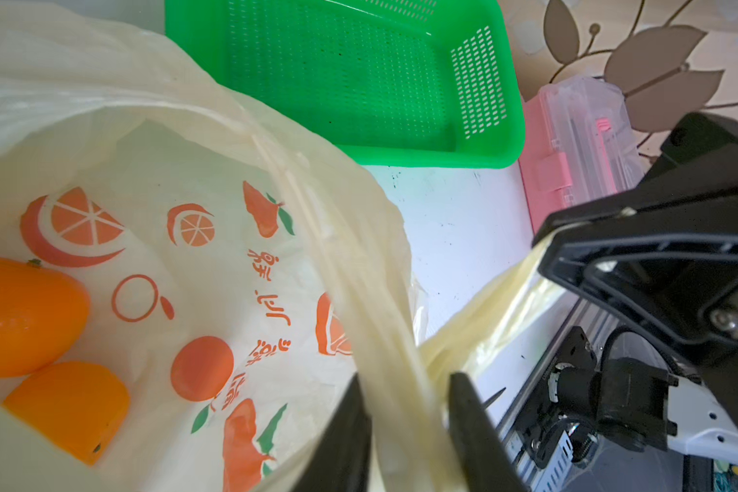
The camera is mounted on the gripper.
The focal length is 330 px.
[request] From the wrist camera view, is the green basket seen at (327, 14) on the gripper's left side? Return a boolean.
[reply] true
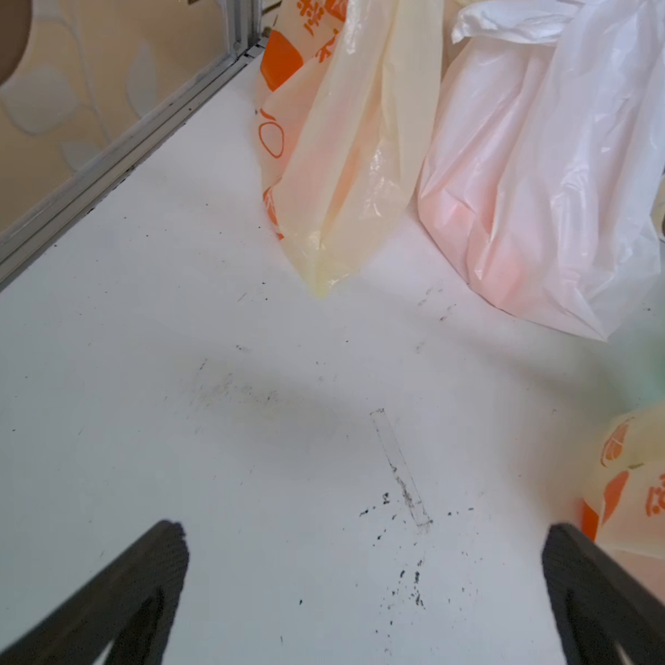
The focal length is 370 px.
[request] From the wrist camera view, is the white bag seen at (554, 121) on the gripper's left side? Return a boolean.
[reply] false
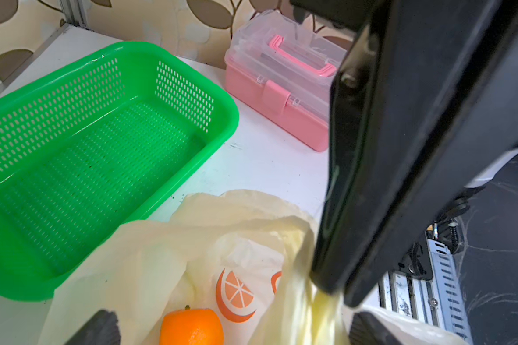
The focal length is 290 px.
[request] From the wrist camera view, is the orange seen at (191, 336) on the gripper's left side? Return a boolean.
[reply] true
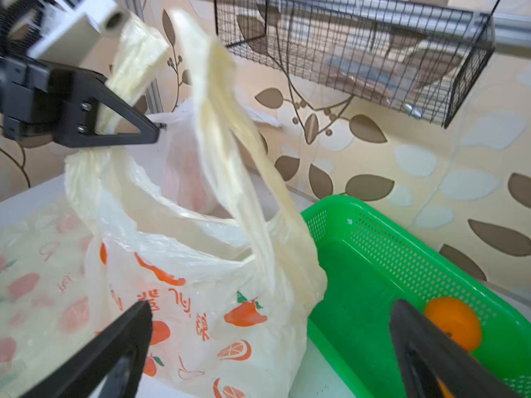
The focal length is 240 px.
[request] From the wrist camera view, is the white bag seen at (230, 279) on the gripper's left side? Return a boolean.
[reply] true
